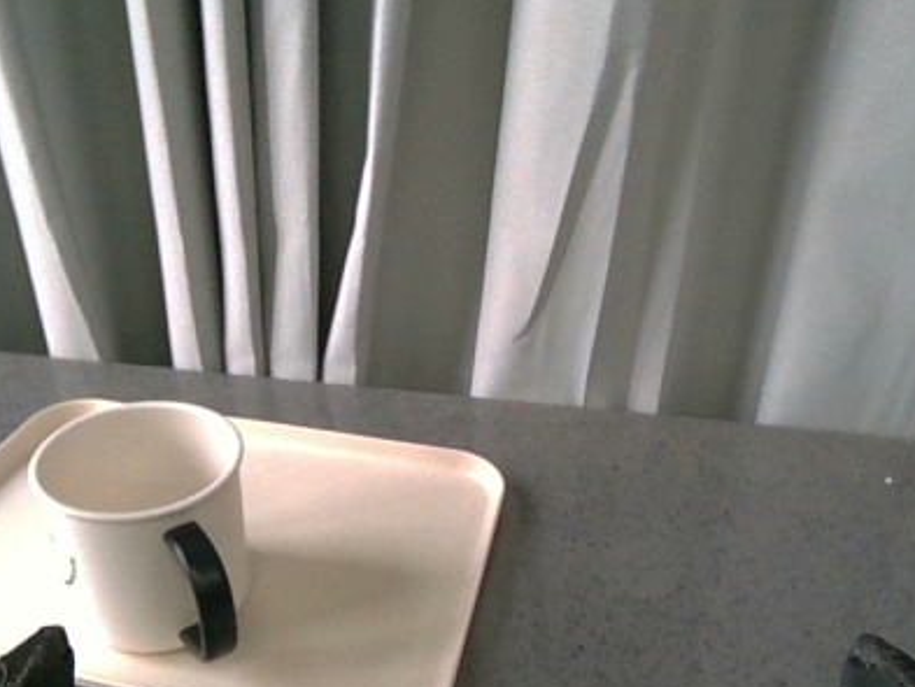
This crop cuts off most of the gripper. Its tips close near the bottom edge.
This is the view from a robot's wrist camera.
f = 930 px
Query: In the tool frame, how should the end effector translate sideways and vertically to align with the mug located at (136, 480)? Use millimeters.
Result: left 133 mm, then down 176 mm
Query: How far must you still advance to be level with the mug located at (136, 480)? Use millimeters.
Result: 319 mm
